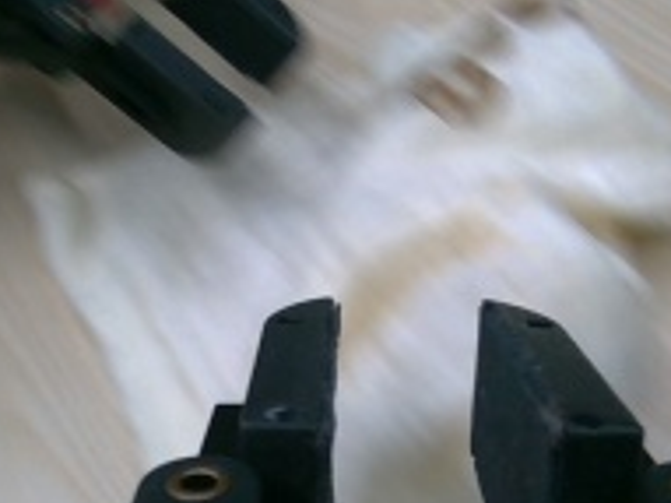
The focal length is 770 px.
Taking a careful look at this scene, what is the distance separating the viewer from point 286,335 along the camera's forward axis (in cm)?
9.0

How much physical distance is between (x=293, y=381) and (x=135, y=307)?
140 mm

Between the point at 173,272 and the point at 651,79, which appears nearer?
the point at 173,272

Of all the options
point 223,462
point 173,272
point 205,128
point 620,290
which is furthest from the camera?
point 173,272

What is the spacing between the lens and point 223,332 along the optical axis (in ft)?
0.655

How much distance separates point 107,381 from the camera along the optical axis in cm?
19.4

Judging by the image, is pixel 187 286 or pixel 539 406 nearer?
pixel 539 406

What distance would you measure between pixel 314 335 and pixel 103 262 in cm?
14.7

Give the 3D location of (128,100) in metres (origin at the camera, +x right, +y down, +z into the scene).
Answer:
(-0.052, -0.038, 0.194)

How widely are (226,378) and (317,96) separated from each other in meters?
0.111

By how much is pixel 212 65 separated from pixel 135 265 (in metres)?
0.093

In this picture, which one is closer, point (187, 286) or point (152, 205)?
point (187, 286)

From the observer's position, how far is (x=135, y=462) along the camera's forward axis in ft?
0.582

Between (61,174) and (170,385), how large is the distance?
0.314ft

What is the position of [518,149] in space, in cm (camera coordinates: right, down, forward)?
(4.2, -2.3, 17.8)

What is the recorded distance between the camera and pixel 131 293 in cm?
21.2

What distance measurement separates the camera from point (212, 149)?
0.197 m

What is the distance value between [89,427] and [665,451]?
13.5cm

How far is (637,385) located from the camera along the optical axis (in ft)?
0.578

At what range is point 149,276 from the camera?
216 millimetres

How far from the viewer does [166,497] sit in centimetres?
6.5

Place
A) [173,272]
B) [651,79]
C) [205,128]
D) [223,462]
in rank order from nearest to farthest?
[223,462]
[205,128]
[173,272]
[651,79]

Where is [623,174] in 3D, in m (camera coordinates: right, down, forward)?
(0.067, -0.018, 0.180)
